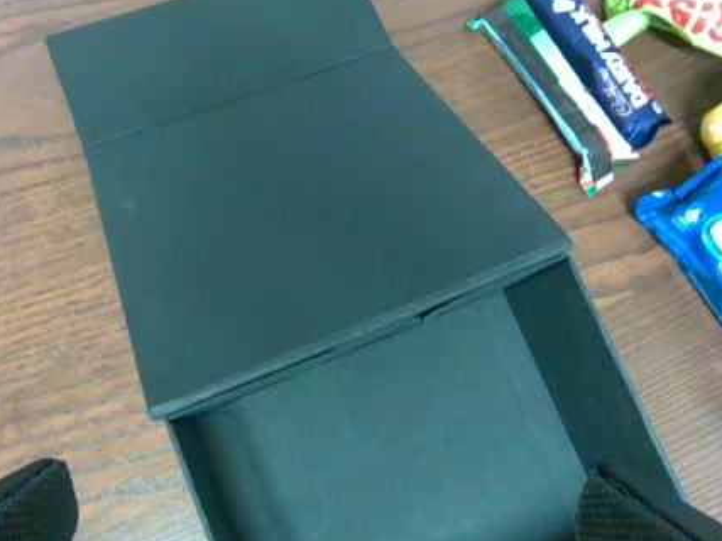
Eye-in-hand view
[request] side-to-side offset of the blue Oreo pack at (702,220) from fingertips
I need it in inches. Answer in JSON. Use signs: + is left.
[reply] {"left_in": -8.6}
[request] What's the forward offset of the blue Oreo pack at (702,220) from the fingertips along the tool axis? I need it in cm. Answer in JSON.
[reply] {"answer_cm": 22.9}
